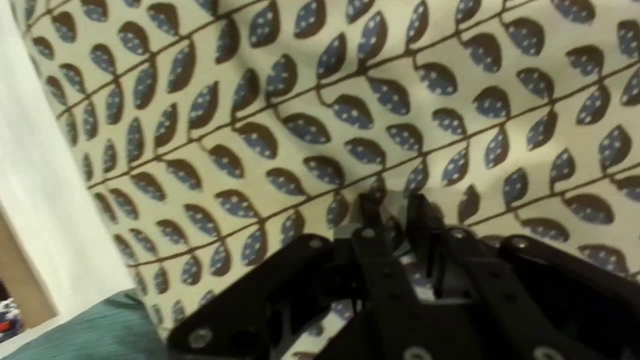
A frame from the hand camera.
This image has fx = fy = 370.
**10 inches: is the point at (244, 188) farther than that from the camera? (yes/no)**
No.

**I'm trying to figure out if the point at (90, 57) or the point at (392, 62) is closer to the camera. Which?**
Going with the point at (392, 62).

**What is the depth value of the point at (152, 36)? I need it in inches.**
Roughly 6.2 inches.

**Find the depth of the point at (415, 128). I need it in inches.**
I'd estimate 6.0 inches.

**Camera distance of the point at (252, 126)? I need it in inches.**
The camera is 6.1 inches from the point at (252, 126).

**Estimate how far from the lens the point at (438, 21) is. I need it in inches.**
5.8 inches, roughly.

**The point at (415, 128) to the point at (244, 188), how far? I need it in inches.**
They're about 3.1 inches apart.

